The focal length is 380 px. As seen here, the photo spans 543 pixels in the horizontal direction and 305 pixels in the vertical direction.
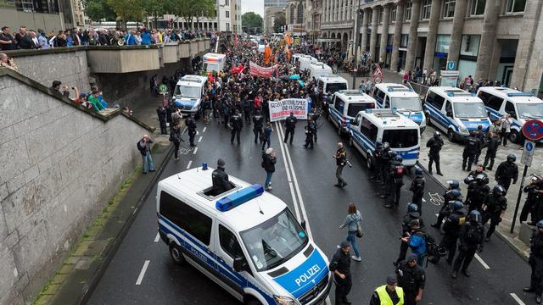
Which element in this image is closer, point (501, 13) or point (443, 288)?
point (443, 288)

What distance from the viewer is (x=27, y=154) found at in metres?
7.38

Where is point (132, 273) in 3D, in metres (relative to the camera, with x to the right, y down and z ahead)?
(-3.12, 2.72, 8.52)

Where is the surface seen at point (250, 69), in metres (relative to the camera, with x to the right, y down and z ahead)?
(-1.71, -6.80, 31.17)

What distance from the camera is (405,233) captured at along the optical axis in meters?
8.27

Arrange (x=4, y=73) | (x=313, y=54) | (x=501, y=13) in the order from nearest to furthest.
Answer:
(x=4, y=73) < (x=501, y=13) < (x=313, y=54)

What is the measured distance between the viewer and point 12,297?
670 centimetres

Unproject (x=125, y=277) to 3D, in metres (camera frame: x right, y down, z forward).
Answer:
(-3.24, 2.77, 8.38)

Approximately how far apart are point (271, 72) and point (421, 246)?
24.3 meters

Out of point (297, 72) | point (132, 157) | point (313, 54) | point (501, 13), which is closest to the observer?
point (132, 157)

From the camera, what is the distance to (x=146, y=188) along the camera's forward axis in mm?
12766

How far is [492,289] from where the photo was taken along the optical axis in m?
8.15

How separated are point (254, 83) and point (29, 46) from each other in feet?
53.4

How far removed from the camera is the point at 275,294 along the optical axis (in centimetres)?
627

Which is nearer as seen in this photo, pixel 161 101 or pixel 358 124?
pixel 358 124

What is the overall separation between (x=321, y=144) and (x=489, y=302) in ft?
38.3

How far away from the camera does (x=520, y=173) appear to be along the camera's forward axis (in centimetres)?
1477

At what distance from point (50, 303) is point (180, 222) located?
2.83 metres

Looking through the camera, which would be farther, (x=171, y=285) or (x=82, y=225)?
(x=82, y=225)

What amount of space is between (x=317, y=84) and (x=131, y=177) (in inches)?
698

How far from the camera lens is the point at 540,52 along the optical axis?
23.5 meters

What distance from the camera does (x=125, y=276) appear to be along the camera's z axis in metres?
8.41

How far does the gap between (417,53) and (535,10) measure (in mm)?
18646
